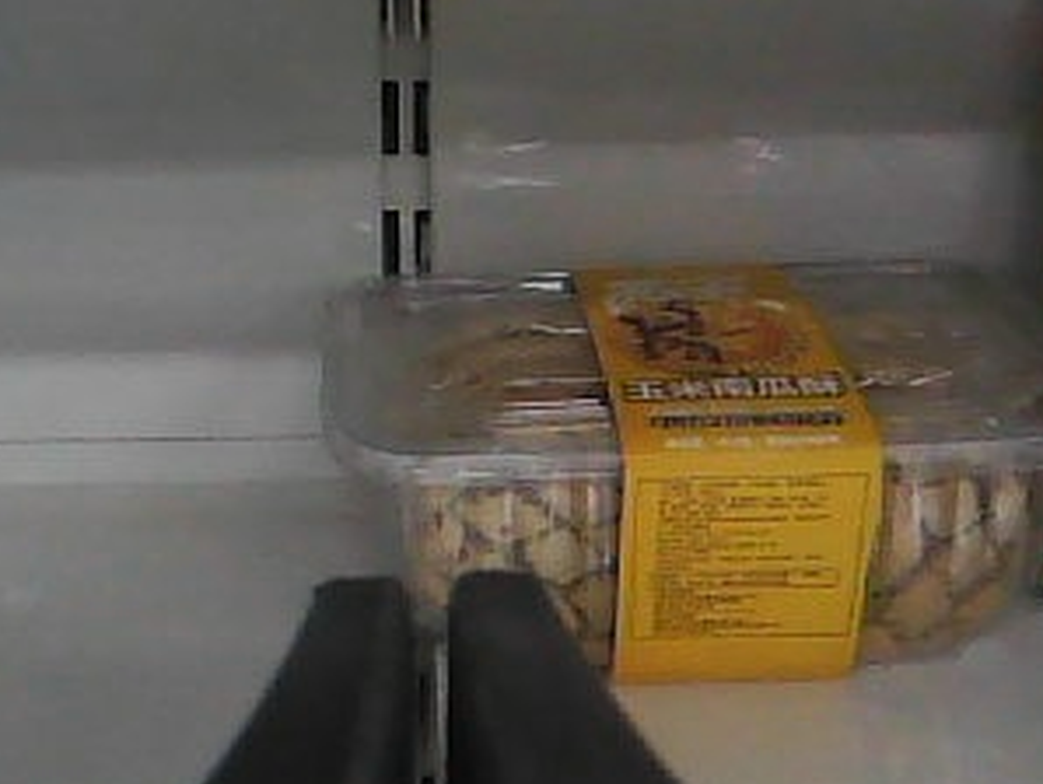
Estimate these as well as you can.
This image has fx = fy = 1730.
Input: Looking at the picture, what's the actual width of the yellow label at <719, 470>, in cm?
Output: Approximately 7.2 cm.
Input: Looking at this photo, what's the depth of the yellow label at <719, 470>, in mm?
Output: Approximately 487 mm.
